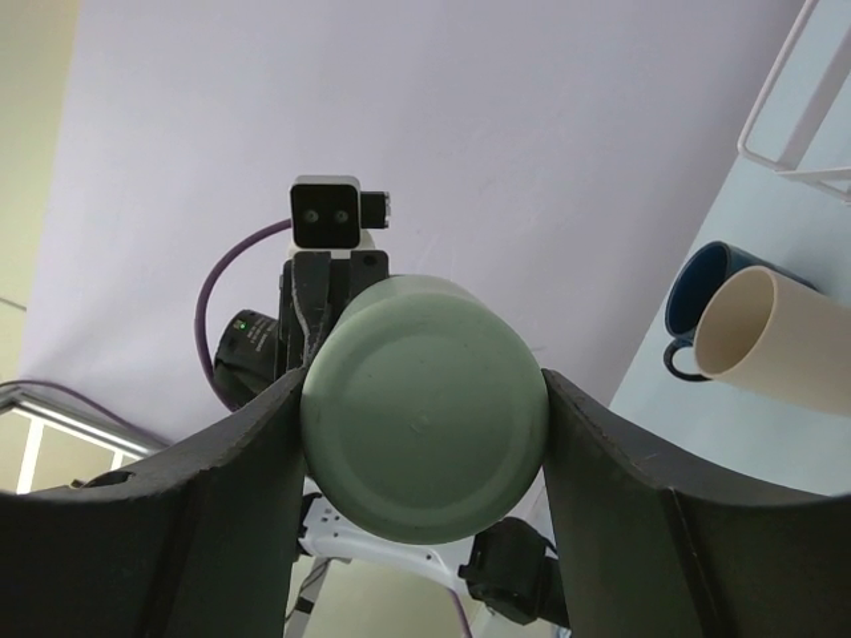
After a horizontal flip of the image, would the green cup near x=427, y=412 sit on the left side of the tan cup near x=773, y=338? No.
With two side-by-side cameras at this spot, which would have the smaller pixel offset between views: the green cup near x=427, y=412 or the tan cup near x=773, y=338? The tan cup.
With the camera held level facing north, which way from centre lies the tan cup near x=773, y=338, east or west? East.
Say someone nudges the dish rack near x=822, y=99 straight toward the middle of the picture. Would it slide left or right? Left.
